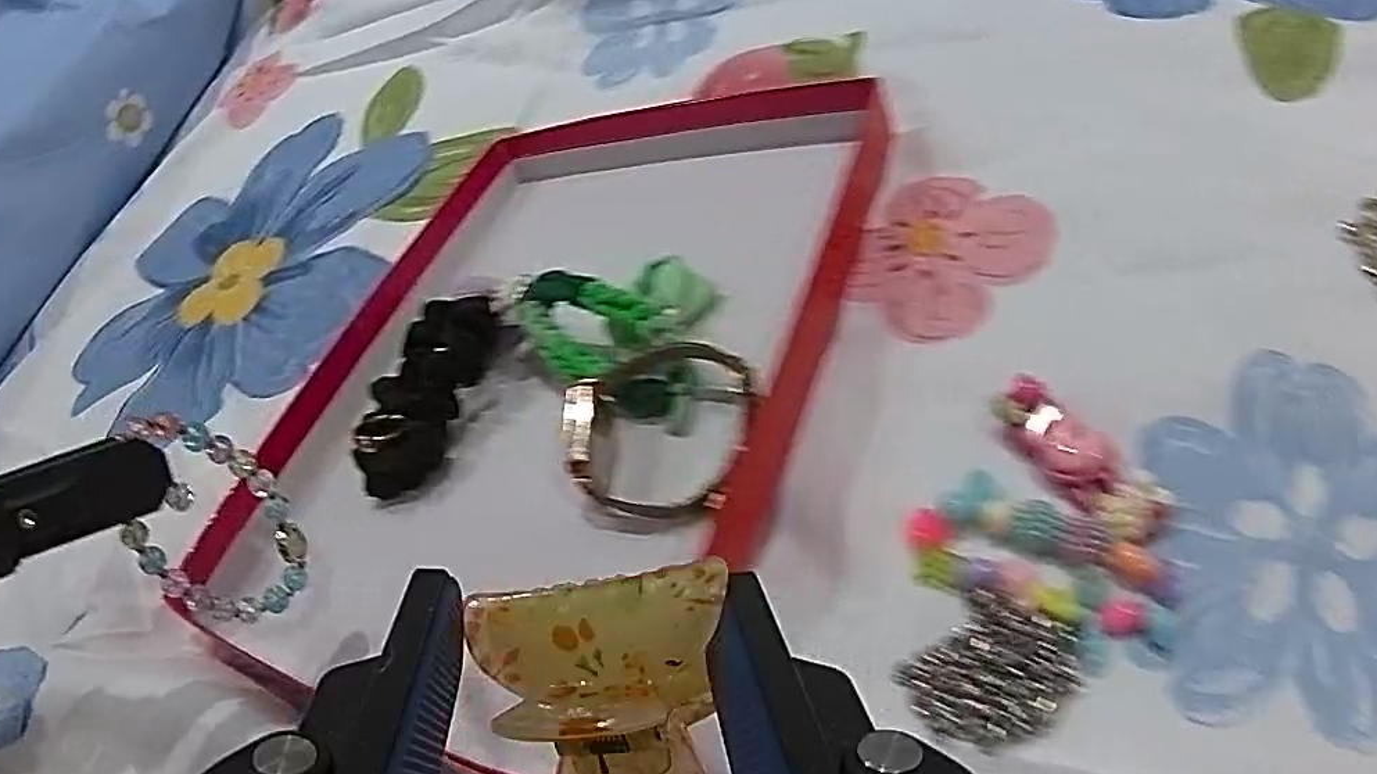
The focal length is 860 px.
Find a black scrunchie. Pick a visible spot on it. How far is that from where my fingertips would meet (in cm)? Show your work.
Where the fingertips would meet: at (583, 609), depth ~ 12.9 cm
Black scrunchie: at (401, 439), depth ~ 31.6 cm
Ahead = object depth - fingertip depth = 31.6 - 12.9 = 18.7 cm
Right of the fingertips ~ -6.7 cm
Down from the fingertips ~ -1.2 cm
Straight-line distance = sqrt(ahead**2 + right**2 + down**2) = sqrt(18.7**2 + (-6.7)**2 + (-1.2)**2) = 19.9 cm
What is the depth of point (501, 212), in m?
0.423
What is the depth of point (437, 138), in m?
0.495
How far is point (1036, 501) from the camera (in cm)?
20.2
